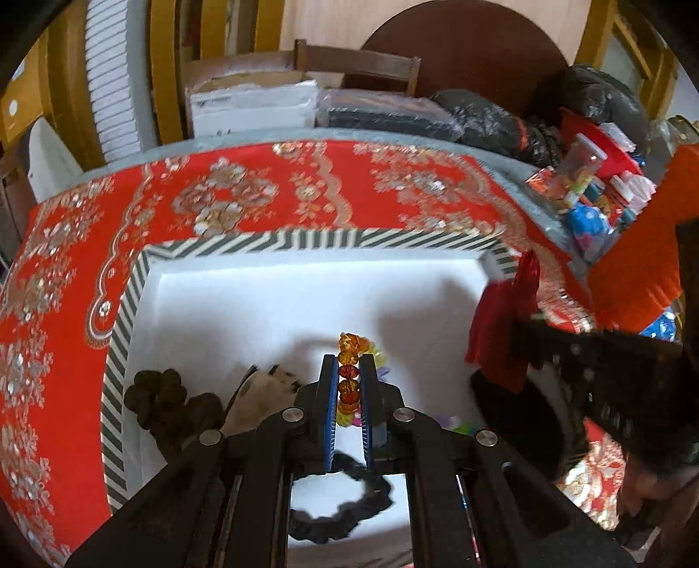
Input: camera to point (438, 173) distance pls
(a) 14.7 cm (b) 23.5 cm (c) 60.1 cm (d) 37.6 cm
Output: (d)
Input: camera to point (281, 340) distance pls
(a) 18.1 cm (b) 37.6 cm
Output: (a)
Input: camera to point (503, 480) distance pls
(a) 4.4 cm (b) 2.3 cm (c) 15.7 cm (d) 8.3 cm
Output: (a)
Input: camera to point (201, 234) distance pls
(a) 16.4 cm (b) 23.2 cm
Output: (b)
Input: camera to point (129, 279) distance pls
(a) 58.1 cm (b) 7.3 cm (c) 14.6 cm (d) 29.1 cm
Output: (c)
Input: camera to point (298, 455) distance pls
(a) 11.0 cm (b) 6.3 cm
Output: (b)
